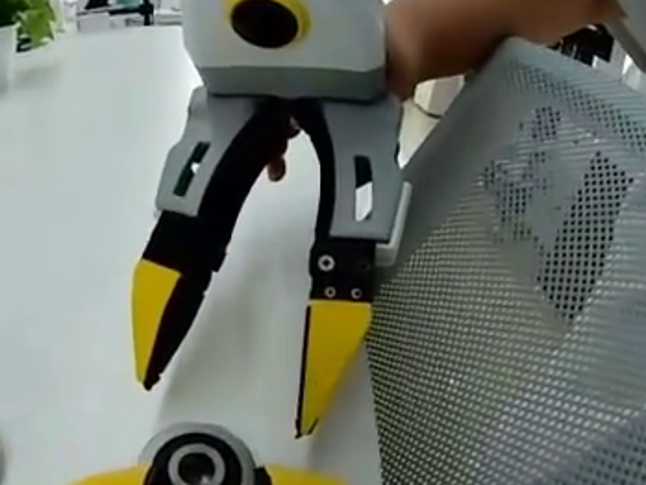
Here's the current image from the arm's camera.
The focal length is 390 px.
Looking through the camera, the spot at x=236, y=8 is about 11 cm away.
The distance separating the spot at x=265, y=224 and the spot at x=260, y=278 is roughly 6 cm.
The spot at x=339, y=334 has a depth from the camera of 13 cm.
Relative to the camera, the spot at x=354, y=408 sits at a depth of 17 cm.
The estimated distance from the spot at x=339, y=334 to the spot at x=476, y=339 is 10 cm.
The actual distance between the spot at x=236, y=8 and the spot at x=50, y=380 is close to 17 cm.
